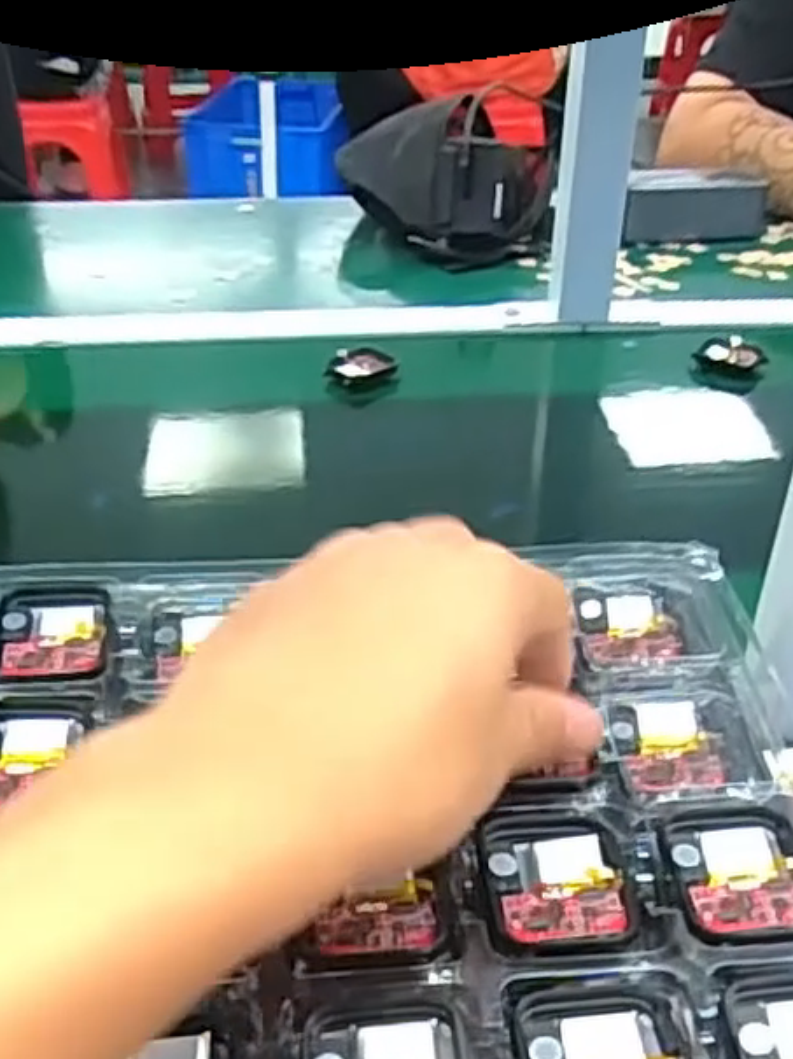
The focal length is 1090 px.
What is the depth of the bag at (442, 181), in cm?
92.3
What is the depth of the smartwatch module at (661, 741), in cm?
33.6
